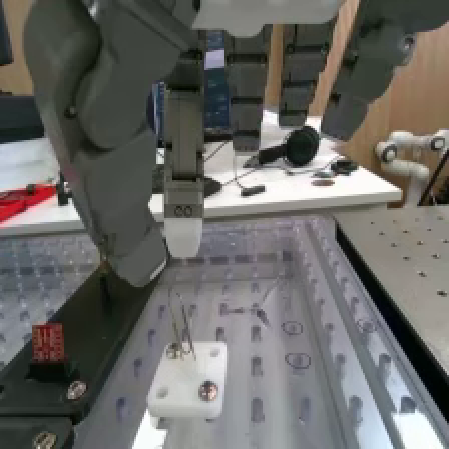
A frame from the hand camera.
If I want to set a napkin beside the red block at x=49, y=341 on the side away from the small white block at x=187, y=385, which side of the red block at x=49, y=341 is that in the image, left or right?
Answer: left
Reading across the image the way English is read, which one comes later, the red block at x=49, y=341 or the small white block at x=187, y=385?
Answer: the small white block
